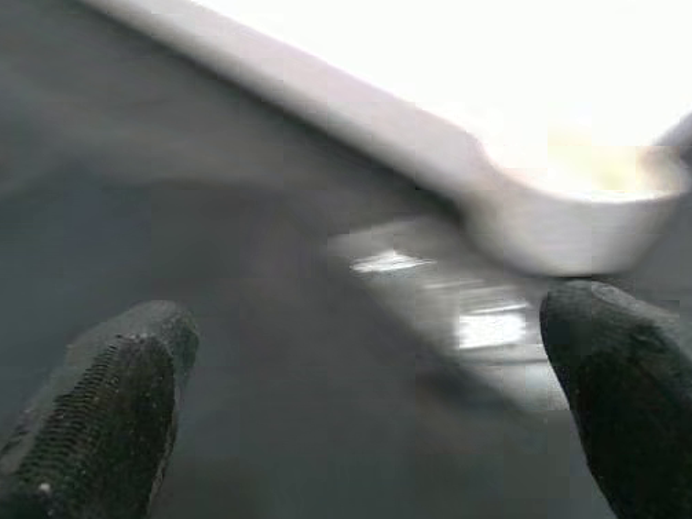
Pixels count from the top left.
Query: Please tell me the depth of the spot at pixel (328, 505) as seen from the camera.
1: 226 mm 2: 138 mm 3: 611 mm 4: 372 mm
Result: 2
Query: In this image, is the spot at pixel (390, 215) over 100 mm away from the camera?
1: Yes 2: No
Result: 1
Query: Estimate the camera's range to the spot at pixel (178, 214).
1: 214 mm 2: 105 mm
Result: 1
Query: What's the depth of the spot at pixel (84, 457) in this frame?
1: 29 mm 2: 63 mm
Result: 2
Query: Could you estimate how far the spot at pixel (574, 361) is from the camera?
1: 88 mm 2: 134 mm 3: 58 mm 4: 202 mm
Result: 1
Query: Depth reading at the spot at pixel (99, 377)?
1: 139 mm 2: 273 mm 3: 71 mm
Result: 3
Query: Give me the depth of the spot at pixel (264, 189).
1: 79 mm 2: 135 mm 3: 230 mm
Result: 3
